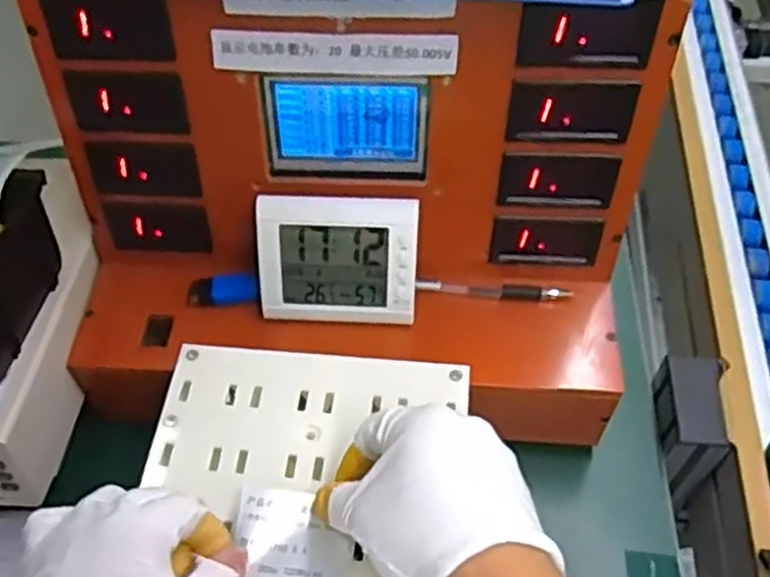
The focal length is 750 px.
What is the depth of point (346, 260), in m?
0.53
